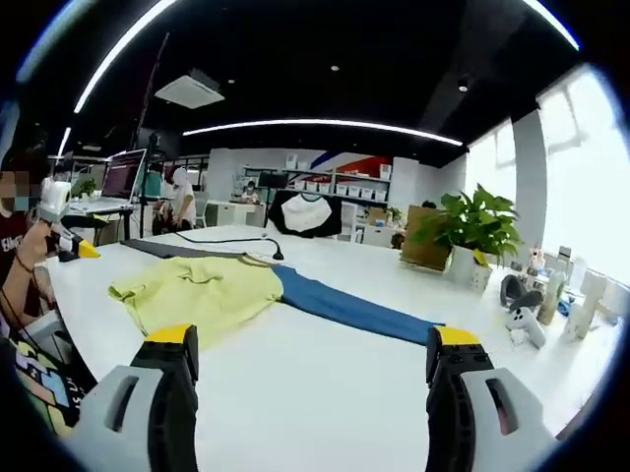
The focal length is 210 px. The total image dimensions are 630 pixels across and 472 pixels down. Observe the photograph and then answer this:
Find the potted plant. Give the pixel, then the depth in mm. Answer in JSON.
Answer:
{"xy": [477, 231], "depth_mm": 515}

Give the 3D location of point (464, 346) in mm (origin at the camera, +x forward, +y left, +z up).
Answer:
(68, -71, -53)

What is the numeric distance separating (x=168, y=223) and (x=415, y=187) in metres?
5.27

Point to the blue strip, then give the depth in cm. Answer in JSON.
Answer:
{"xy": [354, 310], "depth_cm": 37.2}

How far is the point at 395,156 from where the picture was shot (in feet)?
16.03

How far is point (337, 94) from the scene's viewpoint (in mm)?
2822

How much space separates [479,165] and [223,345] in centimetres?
422.5

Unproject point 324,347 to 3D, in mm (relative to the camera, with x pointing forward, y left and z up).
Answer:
(259, -16, -157)

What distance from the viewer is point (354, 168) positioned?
5.10 meters

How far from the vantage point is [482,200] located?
527 millimetres

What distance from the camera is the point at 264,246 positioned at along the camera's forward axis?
0.81m

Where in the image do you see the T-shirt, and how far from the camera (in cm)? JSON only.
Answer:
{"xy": [202, 293], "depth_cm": 33.2}

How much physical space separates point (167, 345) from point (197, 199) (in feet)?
10.14

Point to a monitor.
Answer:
(125,175)

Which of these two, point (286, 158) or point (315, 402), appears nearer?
point (315, 402)

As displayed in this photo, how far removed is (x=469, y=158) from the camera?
3104mm

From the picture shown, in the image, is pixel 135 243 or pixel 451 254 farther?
pixel 451 254

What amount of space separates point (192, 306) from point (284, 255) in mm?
453

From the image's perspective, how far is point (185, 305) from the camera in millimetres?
286

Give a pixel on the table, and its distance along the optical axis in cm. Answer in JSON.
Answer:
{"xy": [315, 392], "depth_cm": 17.3}

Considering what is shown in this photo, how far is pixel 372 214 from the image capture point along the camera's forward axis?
10.275 feet

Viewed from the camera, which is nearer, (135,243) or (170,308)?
(170,308)
